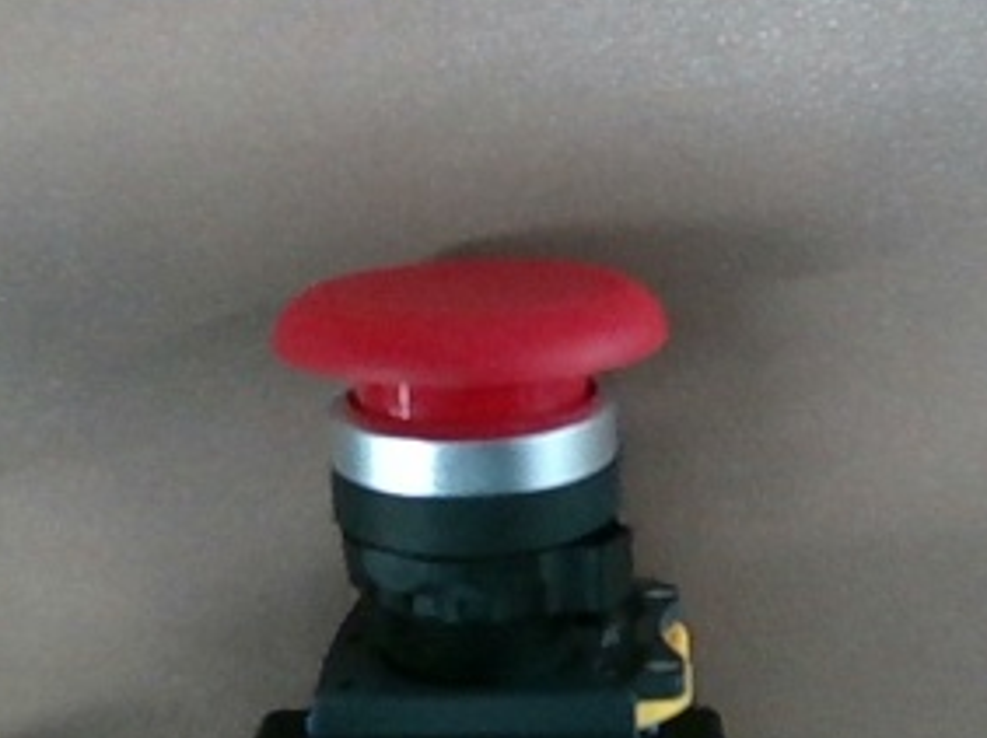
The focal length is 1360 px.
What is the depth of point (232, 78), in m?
0.15
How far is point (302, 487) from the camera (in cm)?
16.1
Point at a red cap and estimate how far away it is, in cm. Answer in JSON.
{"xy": [449, 351], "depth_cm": 13.3}
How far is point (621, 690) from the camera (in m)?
0.14
